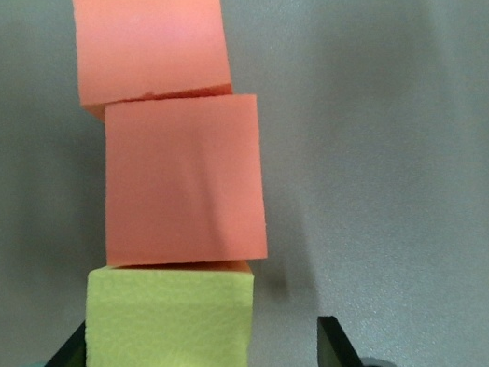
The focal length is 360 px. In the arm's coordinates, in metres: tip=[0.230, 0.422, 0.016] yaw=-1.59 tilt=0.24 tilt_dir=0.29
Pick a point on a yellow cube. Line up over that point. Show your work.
Yellow cube: pixel (169, 341)
Where the gripper would land: (212, 324)
Error right in the image ≈ -0.008 m
Error up in the image ≈ 0.005 m, ignoring height (the point only appears below the landing spot because of the viewpoint)
Image right, in the arm's axes = (cos(yaw), sin(yaw)) = (cos(-1.59), sin(-1.59)) = (-0.019, -1.000)
Image up, in the arm's axes = (-sin(yaw), cos(yaw)) = (1.000, -0.019)
Move = error right * image right + error up * image up = -0.008 * (-0.019, -1.000) + 0.005 * (1.000, -0.019) = (0.005, 0.008) m
New position = tip + move = (0.230, 0.422) + (0.005, 0.008) = (0.235, 0.430) m
Length of the move = sqrt(0.005^2 + 0.008^2) = 0.009 m
Lined up to begin with (within 0.02 m)? 0.009 < 0.02, so yes
